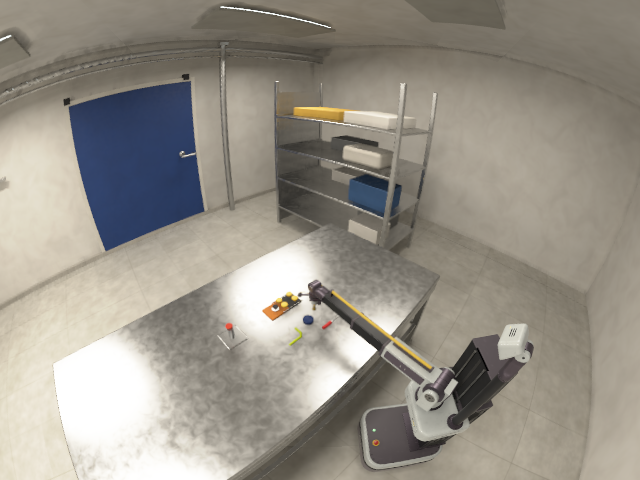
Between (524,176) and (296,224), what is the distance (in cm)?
387.5

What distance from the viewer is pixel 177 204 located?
4.11 metres

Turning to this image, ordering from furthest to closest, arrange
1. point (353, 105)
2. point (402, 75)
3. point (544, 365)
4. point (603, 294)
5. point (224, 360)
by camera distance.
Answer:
point (353, 105) > point (402, 75) > point (603, 294) > point (544, 365) > point (224, 360)

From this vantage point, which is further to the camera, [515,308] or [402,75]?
[402,75]

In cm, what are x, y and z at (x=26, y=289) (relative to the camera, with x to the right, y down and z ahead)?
(-473.5, 79.9, 226.7)

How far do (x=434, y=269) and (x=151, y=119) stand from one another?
4.77 meters

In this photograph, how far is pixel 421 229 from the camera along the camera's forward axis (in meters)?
4.44

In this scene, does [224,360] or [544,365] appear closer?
[224,360]

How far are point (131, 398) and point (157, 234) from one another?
11.921 ft

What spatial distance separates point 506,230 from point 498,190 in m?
0.70

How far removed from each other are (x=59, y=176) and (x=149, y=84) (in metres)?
1.95

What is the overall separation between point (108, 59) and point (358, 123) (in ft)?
11.45

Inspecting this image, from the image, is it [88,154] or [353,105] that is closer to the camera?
[88,154]

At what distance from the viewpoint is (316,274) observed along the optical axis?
200.0cm

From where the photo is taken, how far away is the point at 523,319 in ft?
8.39

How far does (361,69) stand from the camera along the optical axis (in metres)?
4.41

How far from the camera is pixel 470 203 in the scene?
4030 millimetres

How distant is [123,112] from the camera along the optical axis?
109.46 inches

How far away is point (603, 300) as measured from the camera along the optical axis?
2.11m

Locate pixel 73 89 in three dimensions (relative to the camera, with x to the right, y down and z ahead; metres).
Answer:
(-3.473, -2.120, 2.091)

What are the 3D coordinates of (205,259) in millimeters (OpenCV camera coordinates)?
(-1614, 275, 3469)

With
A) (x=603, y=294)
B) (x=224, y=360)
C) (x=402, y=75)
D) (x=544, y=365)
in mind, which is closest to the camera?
(x=224, y=360)

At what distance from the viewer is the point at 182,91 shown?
332.7 centimetres
